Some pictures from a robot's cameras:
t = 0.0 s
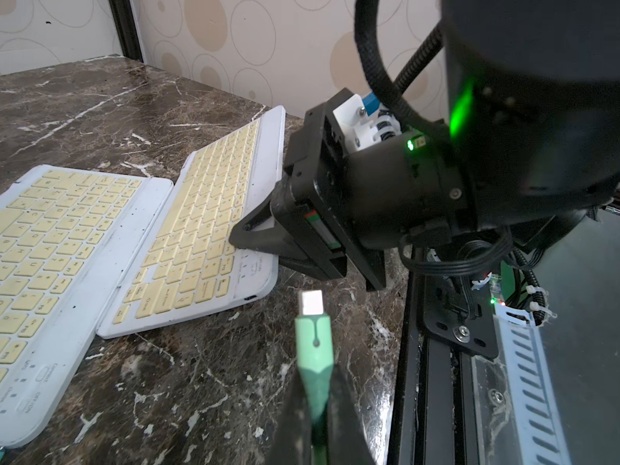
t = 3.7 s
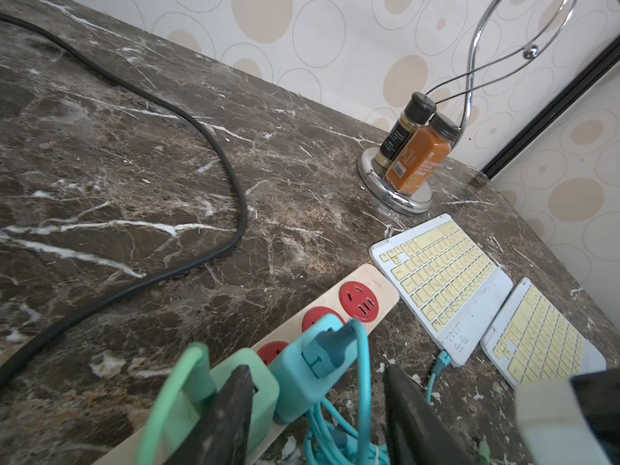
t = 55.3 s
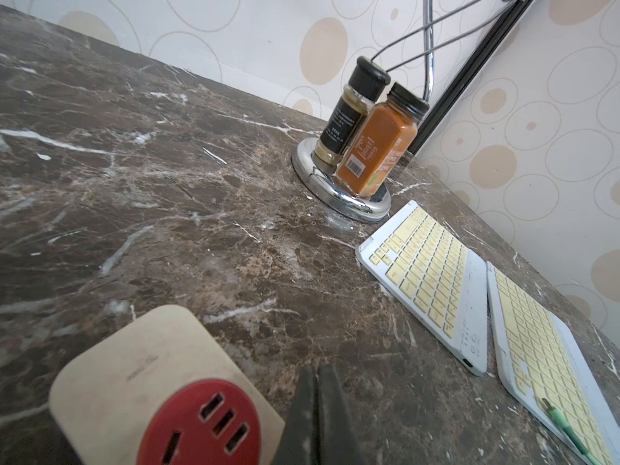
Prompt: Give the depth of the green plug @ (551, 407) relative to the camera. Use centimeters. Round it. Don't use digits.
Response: Twenty-three centimetres.

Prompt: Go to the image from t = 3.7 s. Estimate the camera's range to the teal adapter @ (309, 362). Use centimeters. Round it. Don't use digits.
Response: Twelve centimetres.

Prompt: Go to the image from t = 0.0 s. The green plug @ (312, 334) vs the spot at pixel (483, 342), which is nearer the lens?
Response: The green plug @ (312, 334).

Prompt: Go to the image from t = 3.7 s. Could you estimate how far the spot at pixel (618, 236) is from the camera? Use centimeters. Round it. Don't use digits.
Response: Fifty-six centimetres.

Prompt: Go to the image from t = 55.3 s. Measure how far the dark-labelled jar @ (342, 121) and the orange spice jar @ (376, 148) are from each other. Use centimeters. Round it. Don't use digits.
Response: Five centimetres.

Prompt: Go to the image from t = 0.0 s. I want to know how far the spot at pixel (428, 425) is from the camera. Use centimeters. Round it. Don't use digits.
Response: Nineteen centimetres.

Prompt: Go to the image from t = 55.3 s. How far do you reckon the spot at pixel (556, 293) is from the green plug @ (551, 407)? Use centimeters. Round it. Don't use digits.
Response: Thirty-nine centimetres.

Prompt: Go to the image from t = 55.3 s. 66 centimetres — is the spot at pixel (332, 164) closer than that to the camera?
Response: Yes.

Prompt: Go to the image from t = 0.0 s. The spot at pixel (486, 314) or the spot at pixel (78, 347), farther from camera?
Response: The spot at pixel (486, 314).

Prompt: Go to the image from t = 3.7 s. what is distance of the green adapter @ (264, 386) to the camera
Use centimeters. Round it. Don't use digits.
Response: Eleven centimetres.

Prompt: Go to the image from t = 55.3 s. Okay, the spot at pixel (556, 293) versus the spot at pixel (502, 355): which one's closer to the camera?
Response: The spot at pixel (502, 355).

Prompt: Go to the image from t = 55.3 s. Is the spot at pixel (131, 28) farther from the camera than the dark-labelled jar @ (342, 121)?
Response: Yes.

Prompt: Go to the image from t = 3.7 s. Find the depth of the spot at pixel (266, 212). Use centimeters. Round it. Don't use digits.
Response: Twenty-nine centimetres.

